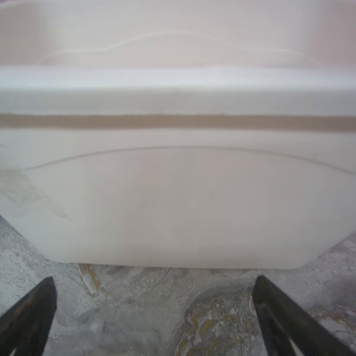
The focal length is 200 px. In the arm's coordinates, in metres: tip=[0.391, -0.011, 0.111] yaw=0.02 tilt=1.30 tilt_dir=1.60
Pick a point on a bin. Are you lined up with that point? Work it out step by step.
Bin: pixel (175, 200)
Where the gripper would land if lowered vertically: (154, 337)
Gap right in the image ≈ 0.014 m
Gap up in the image ≈ 0.037 m
Image right, in the arm's axes = (cos(yaw), sin(yaw)) = (cos(0.02), sin(0.02)) = (1.000, 0.020)
Image up, in the arm's axes = (-sin(yaw), cos(yaw)) = (-0.020, 1.000)
Move = gap right * image right + gap up * image up = 0.014 * (1.000, 0.020) + 0.037 * (-0.020, 1.000) = (0.013, 0.037) m
Target = tip + move = (0.391, -0.011) + (0.013, 0.037) = (0.404, 0.026) m
Length of the move = sqrt(0.013^2 + 0.037^2) = 0.039 m
Lined up (within 0.02 m)? 0.039 >= 0.02, so no
